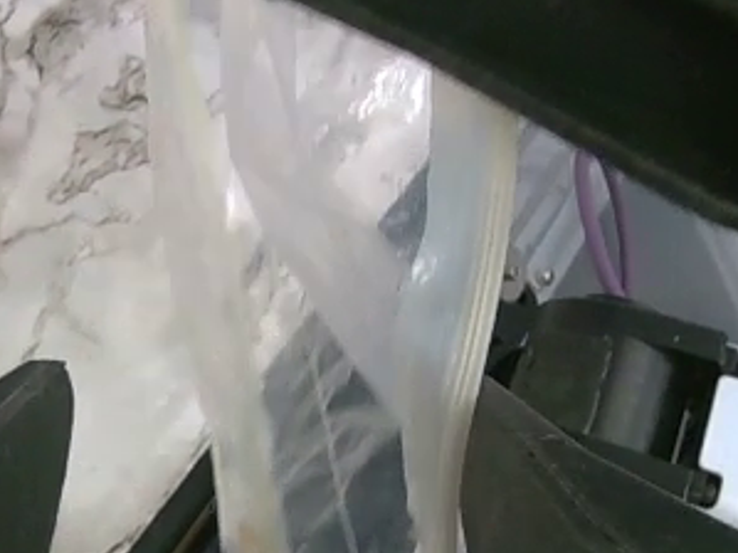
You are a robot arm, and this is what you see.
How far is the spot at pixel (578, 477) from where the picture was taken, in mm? 101 mm
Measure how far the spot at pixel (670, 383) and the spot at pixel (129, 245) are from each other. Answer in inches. 7.9 in
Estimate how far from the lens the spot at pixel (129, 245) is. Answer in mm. 355 mm
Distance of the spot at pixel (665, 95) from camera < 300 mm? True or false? true
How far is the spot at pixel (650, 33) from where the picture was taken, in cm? 12.3 cm
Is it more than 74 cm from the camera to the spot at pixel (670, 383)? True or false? false
